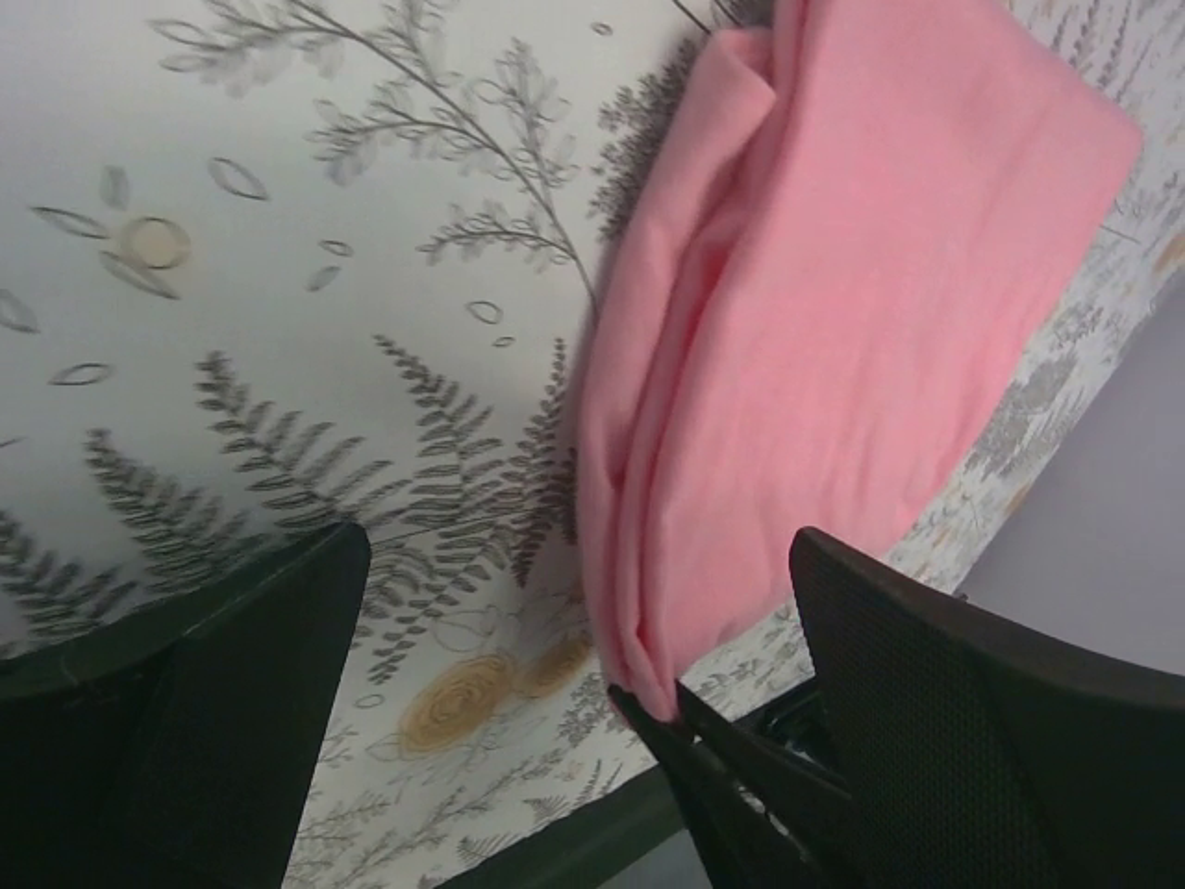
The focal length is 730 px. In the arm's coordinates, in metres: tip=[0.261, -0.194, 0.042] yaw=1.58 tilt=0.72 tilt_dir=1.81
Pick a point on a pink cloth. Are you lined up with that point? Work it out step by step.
Pink cloth: at (882, 186)
Going straight down, the gripper lands at: (489, 465)
Offset right in the picture ≈ 0.108 m
Offset up in the picture ≈ 0.043 m
Picture right, in the arm's axes = (cos(yaw), sin(yaw)) = (cos(1.58), sin(1.58)) = (-0.009, 1.000)
Picture up, in the arm's axes = (-sin(yaw), cos(yaw)) = (-1.000, -0.009)
Move = offset right × picture right + offset up × picture up = 0.108 × (-0.009, 1.000) + 0.043 × (-1.000, -0.009) = (-0.044, 0.108) m
New position = tip + move = (0.261, -0.194) + (-0.044, 0.108) = (0.217, -0.086) m
Distance to move = √((-0.044)² + 0.108²) = 0.117 m
Lined up (within 0.02 m)? 0.117 ≥ 0.02, so no
